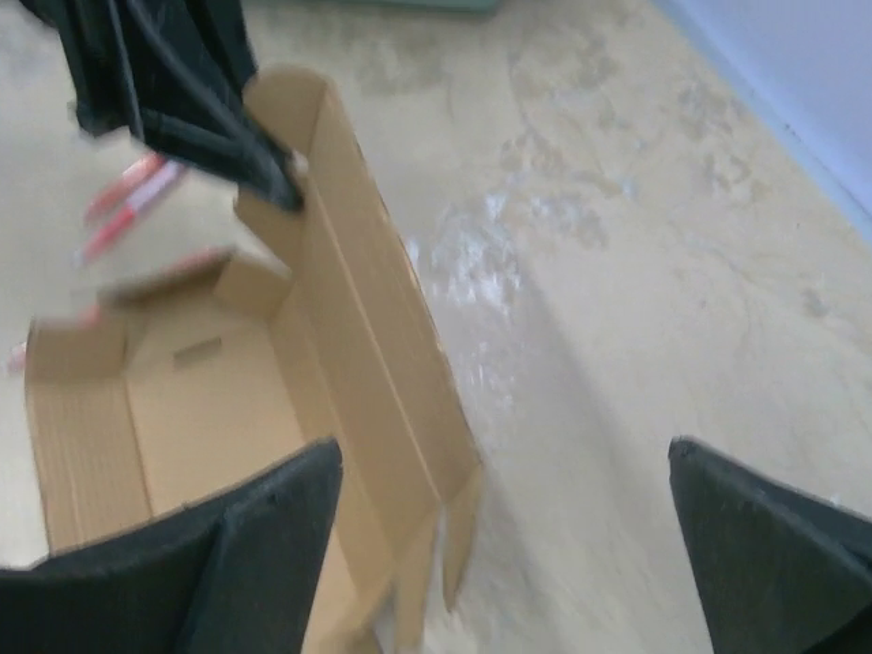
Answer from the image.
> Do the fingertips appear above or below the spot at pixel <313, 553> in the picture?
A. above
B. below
A. above
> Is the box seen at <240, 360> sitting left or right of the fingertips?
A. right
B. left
B. left
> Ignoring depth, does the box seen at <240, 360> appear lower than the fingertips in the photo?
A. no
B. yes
A. no
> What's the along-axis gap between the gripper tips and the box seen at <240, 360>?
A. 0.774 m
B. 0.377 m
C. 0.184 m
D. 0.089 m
C. 0.184 m
